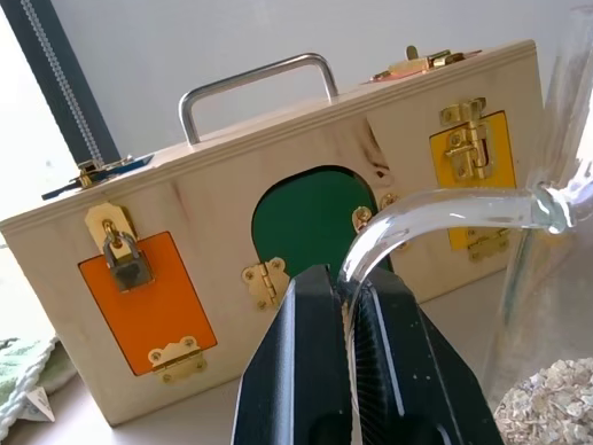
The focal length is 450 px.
I'd like to know which is nearer the camera: the spot at pixel <109, 18> or the spot at pixel <514, 437>. Answer in a sentence. Answer: Comparing the spot at pixel <109, 18> with the spot at pixel <514, 437>, the nearer to the camera is the spot at pixel <514, 437>.
How far are the spot at pixel <71, 64> and the spot at pixel <514, 437> from each other? Answer in a sentence. Answer: Between the spot at pixel <71, 64> and the spot at pixel <514, 437>, the distance is 22.6 inches.
I'd like the distance from the camera to the spot at pixel <232, 182>. Answer in a sentence. Answer: From the lens, the spot at pixel <232, 182> is about 8.5 inches away.
